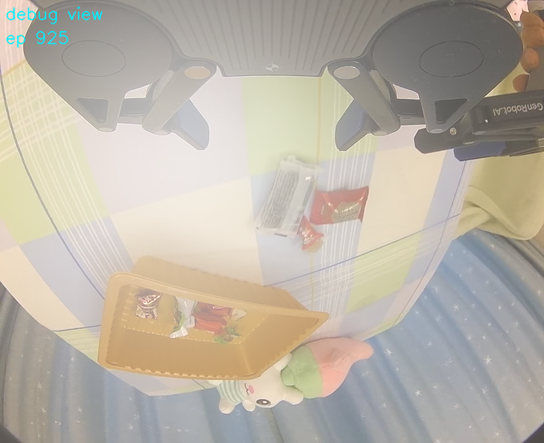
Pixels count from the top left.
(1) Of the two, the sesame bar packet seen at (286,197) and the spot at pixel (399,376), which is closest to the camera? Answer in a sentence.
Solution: Comparing the sesame bar packet seen at (286,197) with the spot at pixel (399,376), the nearer to the camera is the sesame bar packet seen at (286,197).
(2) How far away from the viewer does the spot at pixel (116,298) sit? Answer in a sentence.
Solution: The estimated depth of the spot at pixel (116,298) from the camera is 7.7in.
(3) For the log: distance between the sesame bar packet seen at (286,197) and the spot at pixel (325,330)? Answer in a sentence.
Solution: In the real scene, the sesame bar packet seen at (286,197) and the spot at pixel (325,330) are separated by 15.7in, point to point.
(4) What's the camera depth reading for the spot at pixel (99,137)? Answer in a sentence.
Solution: Relative to the camera, the spot at pixel (99,137) sits at a depth of 6.9in.
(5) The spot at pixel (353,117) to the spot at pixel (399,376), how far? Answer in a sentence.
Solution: The segment joining the spot at pixel (353,117) and the spot at pixel (399,376) has a length of 32.1in.
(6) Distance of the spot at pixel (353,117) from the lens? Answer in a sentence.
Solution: The z-distance from the camera to the spot at pixel (353,117) is 4.1in.
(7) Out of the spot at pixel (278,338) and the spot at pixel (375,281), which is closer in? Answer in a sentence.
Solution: Depth-wise, of the spot at pixel (278,338) and the spot at pixel (375,281), the nearer is the spot at pixel (278,338).
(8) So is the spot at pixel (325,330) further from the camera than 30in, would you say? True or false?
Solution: False.
